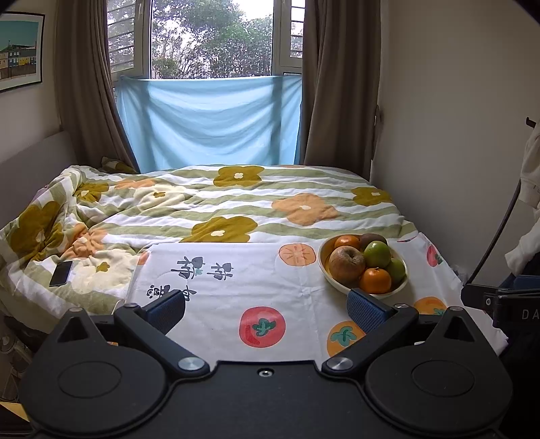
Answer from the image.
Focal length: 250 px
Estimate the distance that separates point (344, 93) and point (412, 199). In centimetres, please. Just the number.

81.1

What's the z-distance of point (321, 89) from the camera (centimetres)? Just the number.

137.1

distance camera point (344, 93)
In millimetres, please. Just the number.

1411

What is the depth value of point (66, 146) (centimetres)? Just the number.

124.5

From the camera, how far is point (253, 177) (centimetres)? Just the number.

136.8

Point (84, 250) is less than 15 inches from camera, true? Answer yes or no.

no

